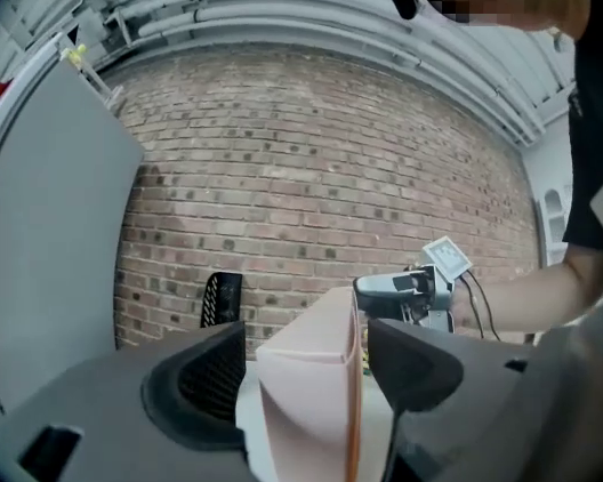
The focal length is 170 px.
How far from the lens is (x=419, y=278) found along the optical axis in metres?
0.206

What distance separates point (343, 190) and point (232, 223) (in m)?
0.435

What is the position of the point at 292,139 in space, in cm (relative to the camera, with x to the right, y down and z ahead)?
(-3.7, -42.1, 65.6)

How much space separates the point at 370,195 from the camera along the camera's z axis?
0.662m

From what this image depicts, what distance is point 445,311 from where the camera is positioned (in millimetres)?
186

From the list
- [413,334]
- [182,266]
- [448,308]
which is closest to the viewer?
[413,334]

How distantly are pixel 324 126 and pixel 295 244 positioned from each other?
55.0 centimetres

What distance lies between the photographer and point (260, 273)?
1.888 ft

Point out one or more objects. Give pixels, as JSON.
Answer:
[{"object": "folder", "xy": [310, 407]}]

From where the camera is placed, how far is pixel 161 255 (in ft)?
1.762

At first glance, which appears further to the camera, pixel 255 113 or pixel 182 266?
pixel 255 113

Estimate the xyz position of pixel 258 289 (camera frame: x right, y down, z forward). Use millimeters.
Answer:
(-146, 166, 567)

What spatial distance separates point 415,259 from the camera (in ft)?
2.137

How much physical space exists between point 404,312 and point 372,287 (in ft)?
0.230

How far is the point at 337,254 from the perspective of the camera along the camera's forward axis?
2.017 feet

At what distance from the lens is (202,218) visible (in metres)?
0.574

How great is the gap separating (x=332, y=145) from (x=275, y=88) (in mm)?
441

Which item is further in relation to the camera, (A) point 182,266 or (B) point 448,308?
(A) point 182,266
